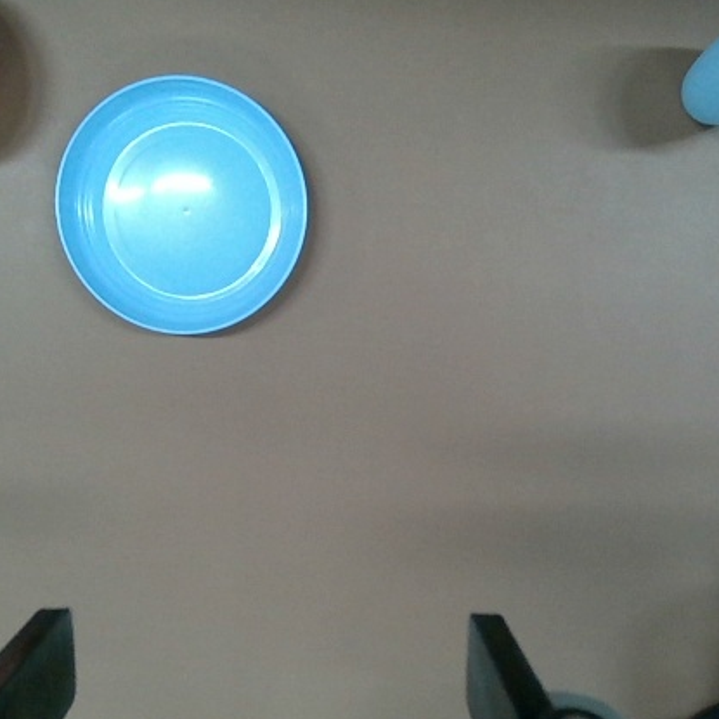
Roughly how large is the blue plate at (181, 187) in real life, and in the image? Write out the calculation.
Physical span ≈ 20.0 cm
Edges: (181, 77), (181, 333)
Apparent span = 333 - 77 = 256 px
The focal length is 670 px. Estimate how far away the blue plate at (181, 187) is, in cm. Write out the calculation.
Depth = focal length * physical span / apparent span = 670 * 20.0 / 256 = 52.3 cm
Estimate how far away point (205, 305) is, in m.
0.553
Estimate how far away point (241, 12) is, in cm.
52.8
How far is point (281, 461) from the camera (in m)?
0.583
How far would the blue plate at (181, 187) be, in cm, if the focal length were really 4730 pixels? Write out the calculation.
Depth = focal length * physical span / apparent span = 4730 * 20.0 / 256 = 369.5 cm
